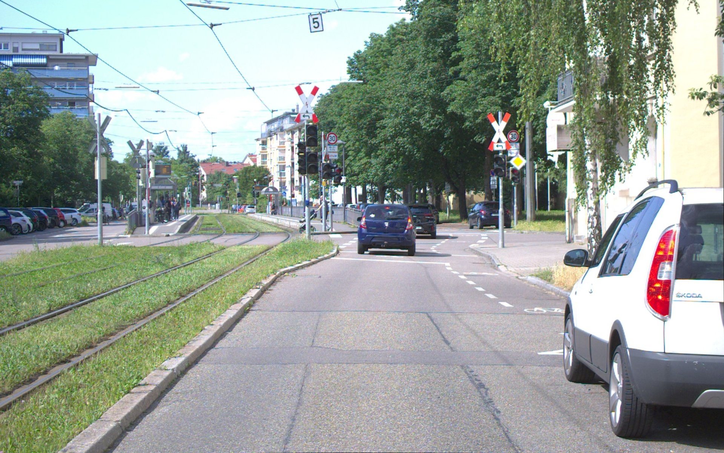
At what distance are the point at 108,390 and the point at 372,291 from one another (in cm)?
1217

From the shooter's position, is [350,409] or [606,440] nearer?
[606,440]

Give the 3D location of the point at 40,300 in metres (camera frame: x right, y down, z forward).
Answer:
(-4.81, 1.18, 19.45)

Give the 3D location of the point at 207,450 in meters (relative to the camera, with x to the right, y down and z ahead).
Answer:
(-0.94, 1.40, 7.95)

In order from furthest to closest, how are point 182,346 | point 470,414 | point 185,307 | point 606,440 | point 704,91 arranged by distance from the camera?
point 704,91 > point 185,307 > point 182,346 > point 470,414 > point 606,440

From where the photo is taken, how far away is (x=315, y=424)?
346 inches

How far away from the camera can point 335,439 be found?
832cm

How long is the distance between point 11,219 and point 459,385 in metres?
60.3

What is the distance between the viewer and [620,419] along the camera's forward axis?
835 centimetres

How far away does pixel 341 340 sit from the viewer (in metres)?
14.2

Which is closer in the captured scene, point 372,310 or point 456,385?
point 456,385

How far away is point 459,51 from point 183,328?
5904 centimetres

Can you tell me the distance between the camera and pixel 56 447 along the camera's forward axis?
7.80 m

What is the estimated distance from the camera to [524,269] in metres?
30.8

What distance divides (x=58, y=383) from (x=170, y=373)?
3.08 ft

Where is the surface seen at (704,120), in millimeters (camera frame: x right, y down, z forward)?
(8163, -2370, 30602)

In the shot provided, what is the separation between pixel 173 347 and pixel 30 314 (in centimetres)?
622

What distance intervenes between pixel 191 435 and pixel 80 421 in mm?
764

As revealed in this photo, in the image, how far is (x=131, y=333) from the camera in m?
15.0

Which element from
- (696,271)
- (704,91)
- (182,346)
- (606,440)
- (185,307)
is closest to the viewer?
(696,271)

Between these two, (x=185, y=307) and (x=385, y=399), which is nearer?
(x=385, y=399)

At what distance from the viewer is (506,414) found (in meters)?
9.43

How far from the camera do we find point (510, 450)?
8039 mm
